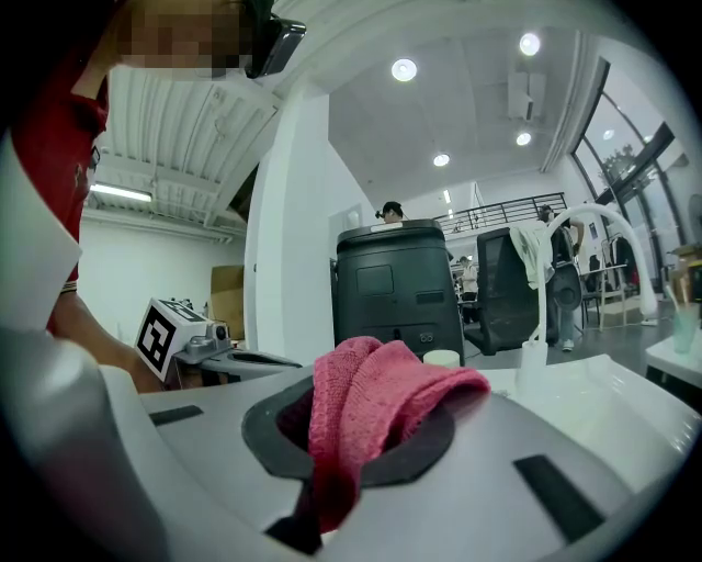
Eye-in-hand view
Please report the distance between the lens and point (312,211). Tell me briefly.
Answer:
Point (312,211) lies at roughly 66.2 cm from the camera.
Pick the nearer of point (294,165) and point (431,194). Answer in a sentence.
Answer:
Out of point (294,165) and point (431,194), closest to the camera is point (294,165).
Compute the norm of the vector from point (431,194) to point (294,165). Answer in a sentence.
Answer:
The direct distance between point (431,194) and point (294,165) works out to 598.0 cm.
How far does point (438,352) lie from the point of view of this shot? Tell me briefly.
Answer:
The picture puts point (438,352) at a depth of 35.2 cm.
Could you work out the distance between point (283,225) and point (438,352)? Tell me briefly.
Answer:
The distance separating point (283,225) and point (438,352) is roughly 61.0 cm.
How far from the camera would you say point (241,328) is? Tell me briefly.
Answer:
Point (241,328) is at a depth of 135.7 cm.
Determine whether point (396,330) is positioned farther from the camera than point (283,225). (yes/no)
Answer:
Yes
